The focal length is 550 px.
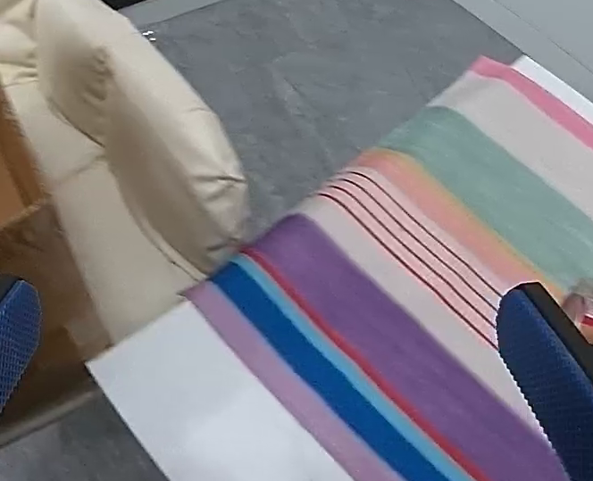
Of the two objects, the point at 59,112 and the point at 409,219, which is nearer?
the point at 409,219

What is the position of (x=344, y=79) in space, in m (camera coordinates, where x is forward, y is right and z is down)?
(1.162, 0.107, -0.348)

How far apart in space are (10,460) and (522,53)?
4.588ft

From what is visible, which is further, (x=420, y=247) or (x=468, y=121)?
(x=468, y=121)

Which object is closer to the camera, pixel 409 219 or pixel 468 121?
pixel 409 219

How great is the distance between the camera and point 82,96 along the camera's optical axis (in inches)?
17.85

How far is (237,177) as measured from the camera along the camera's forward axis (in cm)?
38.3

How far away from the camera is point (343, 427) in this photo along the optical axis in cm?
33.9

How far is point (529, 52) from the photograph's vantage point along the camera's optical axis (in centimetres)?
125.9

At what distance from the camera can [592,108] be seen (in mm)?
517

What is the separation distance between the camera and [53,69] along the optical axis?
0.470 meters

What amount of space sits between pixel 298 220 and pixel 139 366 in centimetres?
16.1

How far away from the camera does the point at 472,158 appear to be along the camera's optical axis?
1.527 ft

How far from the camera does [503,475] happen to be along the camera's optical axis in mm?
325

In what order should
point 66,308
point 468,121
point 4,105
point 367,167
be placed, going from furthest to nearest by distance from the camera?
point 468,121
point 367,167
point 66,308
point 4,105

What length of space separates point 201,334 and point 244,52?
0.952 metres

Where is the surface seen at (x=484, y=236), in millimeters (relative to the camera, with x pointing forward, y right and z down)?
(423, 150, 1)

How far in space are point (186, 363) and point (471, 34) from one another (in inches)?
48.38

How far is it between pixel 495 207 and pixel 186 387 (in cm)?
28.0

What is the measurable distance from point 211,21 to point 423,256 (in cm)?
102.7

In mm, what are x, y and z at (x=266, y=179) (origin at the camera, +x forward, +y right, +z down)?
(1007, -55, -112)

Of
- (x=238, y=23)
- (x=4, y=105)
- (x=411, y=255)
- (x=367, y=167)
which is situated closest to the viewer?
(x=4, y=105)

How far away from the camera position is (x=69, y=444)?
0.715m
